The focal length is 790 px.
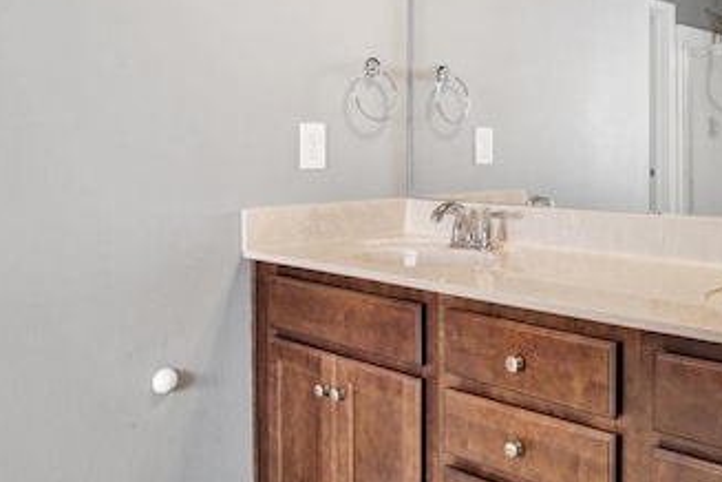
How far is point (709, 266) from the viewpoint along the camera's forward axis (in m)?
1.64

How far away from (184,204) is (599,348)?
1098 millimetres

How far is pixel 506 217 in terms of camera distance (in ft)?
6.88

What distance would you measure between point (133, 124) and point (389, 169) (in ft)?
2.54

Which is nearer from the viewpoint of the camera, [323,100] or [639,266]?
[639,266]

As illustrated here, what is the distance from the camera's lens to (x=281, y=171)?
212 cm

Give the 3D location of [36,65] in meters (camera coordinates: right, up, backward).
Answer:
(-0.66, 0.37, -1.73)

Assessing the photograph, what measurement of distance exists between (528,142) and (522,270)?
546mm

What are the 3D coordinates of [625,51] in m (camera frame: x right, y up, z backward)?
(0.64, 0.45, -1.81)

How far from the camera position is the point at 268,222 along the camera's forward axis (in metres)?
2.10

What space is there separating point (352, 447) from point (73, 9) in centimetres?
111

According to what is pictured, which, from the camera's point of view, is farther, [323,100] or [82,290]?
[323,100]

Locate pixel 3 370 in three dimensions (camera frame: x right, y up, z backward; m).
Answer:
(-0.71, -0.25, -1.77)

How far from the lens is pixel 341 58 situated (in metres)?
2.21

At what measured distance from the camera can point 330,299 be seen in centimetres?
182

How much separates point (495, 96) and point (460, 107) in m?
0.12

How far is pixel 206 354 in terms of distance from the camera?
205 centimetres

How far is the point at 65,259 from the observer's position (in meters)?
1.82

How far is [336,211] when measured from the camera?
7.25ft

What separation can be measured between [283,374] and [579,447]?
0.89 meters

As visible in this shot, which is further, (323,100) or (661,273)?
(323,100)
